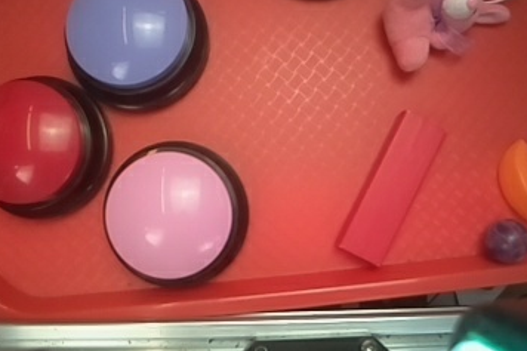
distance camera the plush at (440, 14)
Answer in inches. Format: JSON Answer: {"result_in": 11.0}
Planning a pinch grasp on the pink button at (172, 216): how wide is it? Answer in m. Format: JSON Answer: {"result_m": 0.078}
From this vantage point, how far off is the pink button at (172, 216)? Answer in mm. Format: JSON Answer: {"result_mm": 267}
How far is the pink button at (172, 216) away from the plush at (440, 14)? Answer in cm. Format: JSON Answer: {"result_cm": 19.3}
